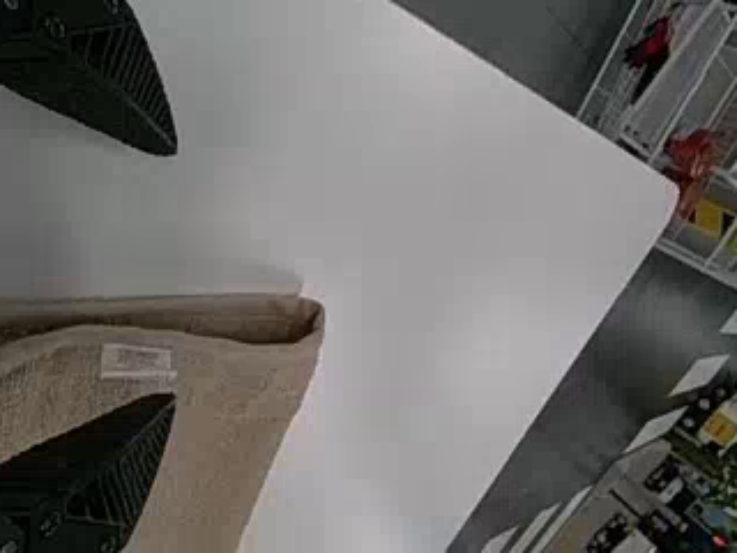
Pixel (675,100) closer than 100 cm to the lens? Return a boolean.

False

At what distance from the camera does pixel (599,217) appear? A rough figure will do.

0.44 m

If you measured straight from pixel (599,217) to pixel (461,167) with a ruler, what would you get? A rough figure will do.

0.20 m

